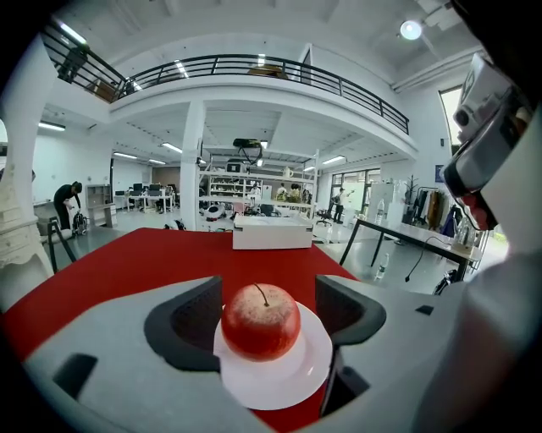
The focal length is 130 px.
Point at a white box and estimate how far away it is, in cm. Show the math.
Location: (271, 233)
Edges: (232, 232), (312, 234)
Apparent size = sqrt((312 - 232)^2 + (234 - 232)^2) = 80 px
Physical size ≈ 24.5 cm
Distance from the camera = focal length * physical size / apparent size = 130 * 24.5 / 80 = 39.8 cm
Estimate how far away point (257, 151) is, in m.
1.931
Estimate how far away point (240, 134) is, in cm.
351.4
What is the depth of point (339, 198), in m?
4.878
